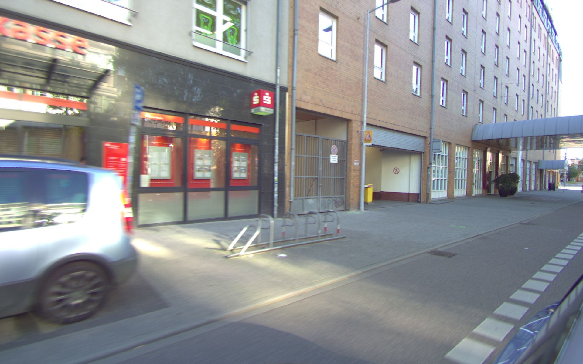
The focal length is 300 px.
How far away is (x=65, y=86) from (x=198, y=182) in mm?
3867

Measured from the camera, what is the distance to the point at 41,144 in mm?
11198

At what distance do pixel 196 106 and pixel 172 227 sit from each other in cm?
324

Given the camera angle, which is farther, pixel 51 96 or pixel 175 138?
pixel 175 138

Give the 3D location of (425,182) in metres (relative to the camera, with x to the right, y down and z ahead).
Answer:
(8.38, 0.25, 18.33)

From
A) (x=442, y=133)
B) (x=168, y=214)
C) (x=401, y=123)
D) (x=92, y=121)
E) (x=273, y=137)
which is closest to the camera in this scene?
(x=92, y=121)

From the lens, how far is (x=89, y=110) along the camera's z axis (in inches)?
266

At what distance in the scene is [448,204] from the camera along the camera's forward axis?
1670 centimetres

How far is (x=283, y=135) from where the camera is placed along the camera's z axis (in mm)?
10492

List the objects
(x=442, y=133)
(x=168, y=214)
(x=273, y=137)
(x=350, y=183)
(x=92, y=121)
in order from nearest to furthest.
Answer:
1. (x=92, y=121)
2. (x=168, y=214)
3. (x=273, y=137)
4. (x=350, y=183)
5. (x=442, y=133)

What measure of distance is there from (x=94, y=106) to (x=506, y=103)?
34.6 m

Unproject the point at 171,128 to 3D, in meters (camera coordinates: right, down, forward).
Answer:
(-3.52, -1.47, 9.14)

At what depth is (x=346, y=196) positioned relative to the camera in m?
13.4

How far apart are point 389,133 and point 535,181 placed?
37390mm

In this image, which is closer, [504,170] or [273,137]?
[273,137]

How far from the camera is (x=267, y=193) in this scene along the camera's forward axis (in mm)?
10100

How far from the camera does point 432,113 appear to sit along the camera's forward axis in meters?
18.3

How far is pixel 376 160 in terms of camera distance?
64.4ft

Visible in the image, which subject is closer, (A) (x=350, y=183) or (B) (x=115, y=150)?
(B) (x=115, y=150)

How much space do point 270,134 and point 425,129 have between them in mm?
11771

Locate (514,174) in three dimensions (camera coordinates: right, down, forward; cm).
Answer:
(2073, -32, 2754)

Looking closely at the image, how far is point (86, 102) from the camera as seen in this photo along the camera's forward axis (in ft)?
22.1

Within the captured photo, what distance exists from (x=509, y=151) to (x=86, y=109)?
35.8m
